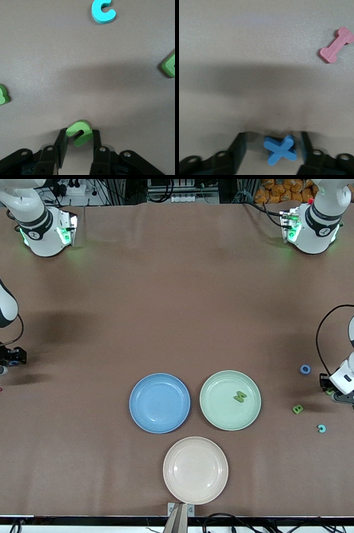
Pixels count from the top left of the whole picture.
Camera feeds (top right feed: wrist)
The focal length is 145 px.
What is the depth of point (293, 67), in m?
0.140
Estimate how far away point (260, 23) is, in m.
0.135
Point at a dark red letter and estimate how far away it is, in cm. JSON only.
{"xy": [337, 44], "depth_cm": 13.0}
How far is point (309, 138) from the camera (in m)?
0.151
